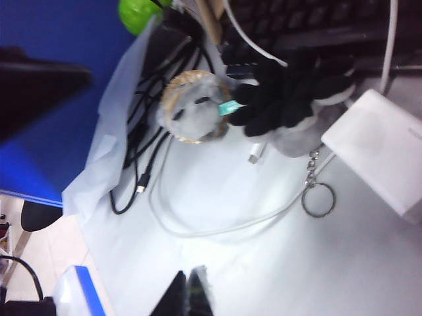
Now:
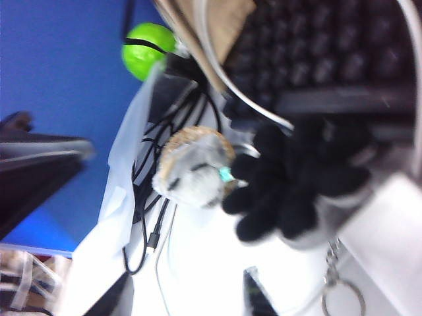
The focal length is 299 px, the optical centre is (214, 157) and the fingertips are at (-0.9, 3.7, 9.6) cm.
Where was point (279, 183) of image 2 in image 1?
[278, 100]
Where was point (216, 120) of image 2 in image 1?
[210, 70]
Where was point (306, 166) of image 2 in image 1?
[302, 83]
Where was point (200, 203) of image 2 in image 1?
[199, 134]
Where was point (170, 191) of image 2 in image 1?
[174, 121]
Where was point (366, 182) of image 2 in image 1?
[351, 85]
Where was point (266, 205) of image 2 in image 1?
[269, 113]
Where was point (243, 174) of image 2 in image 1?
[246, 98]
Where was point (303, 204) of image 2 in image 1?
[302, 104]
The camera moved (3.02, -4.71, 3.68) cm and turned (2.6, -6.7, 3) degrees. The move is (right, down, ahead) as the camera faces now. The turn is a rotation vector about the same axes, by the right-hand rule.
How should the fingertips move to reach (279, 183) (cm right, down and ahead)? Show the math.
Match in image 1: (278, 100)
Lens distortion: small
Corrected for the turn = (278, 100) rotated by (-2.6, 6.7, -3) degrees = (312, 108)
Shift in y = 108 - 183 = -75 px
Pixels from centre = 108 - 157 = -49 px
Depth = (focal length × move down - pixels from centre × move ahead) / shift = (299 × (-4.71) - (-49) × 3.68) / (-75) = (-1408.29 - (-180.32)) / (-75) = -1227.97 / (-75) = 16.4 cm
Right of the camera = (x - centre x) × depth / focal length = (279 - 214) × 16.4 / 299 = 3.6 cm
Down from the camera = (y - centre y) × depth / focal length = (183 - 157) × 16.4 / 299 = 1.4 cm
From the fingertips = (right, down, depth) - fingertips = (3.6, 1.4, 16.4) - (-0.9, 3.7, 9.6) = (4.5, -2.3, 6.8) cm
Would closing now pinch that exact spot? no
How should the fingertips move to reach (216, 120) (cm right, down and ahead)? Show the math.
Match in image 1: (210, 70)
Lens distortion: small
Corrected for the turn = (210, 70) rotated by (-2.6, 6.7, -3) degrees = (241, 84)
Shift in y = 84 - 120 = -36 px
Pixels from centre = 84 - 157 = -73 px
Depth = (focal length × move down - pixels from centre × move ahead) / shift = (299 × (-4.71) - (-73) × 3.68) / (-36) = (-1408.29 - (-268.64)) / (-36) = -1139.65 / (-36) = 31.7 cm
Right of the camera = (x - centre x) × depth / focal length = (216 - 214) × 31.7 / 299 = 0.2 cm
Down from the camera = (y - centre y) × depth / focal length = (120 - 157) × 31.7 / 299 = -3.9 cm
From the fingertips = (right, down, depth) - fingertips = (0.2, -3.9, 31.7) - (-0.9, 3.7, 9.6) = (1.1, -7.6, 22.1) cm
Would closing now pinch that exact spot? no
